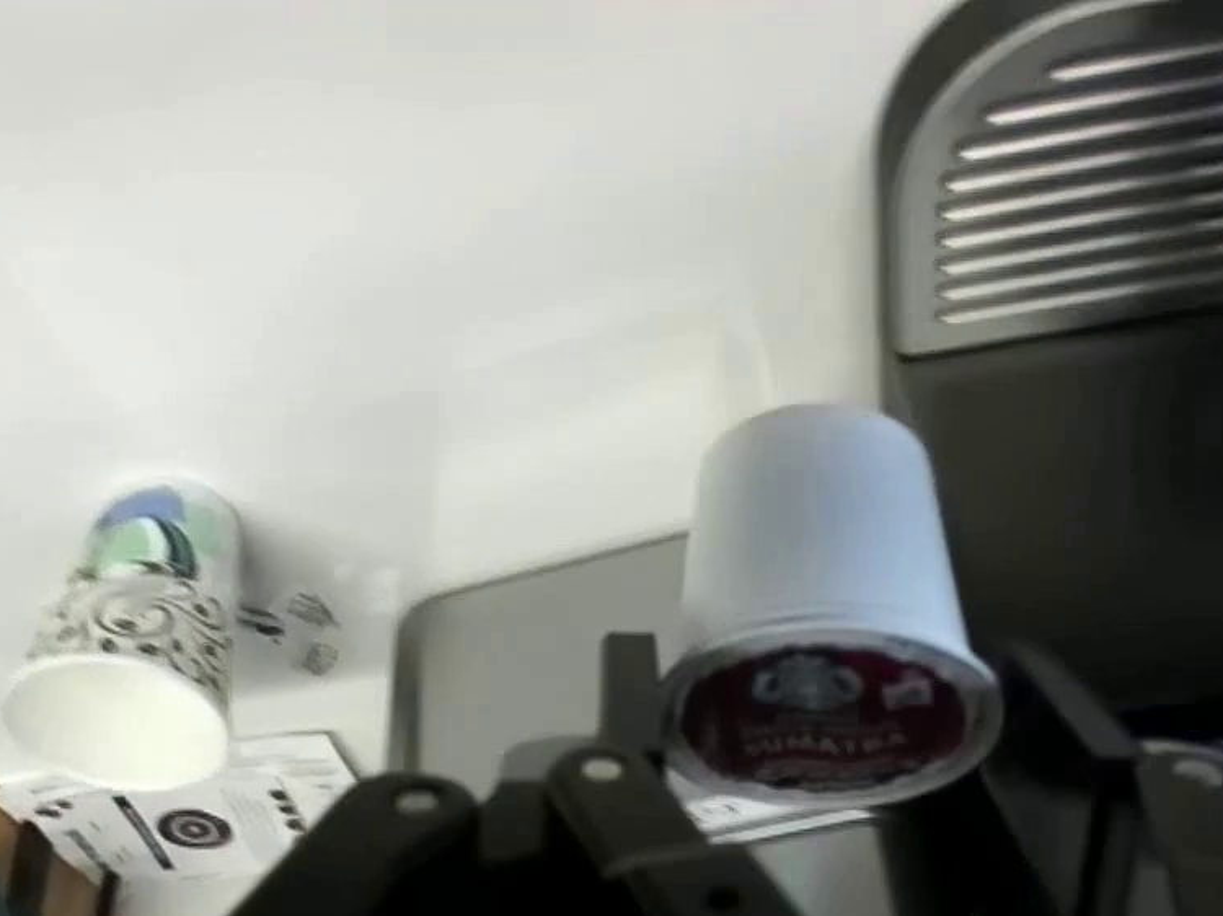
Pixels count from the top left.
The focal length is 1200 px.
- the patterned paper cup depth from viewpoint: 469 millimeters
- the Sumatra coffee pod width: 38 millimeters
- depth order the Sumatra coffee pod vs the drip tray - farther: the drip tray
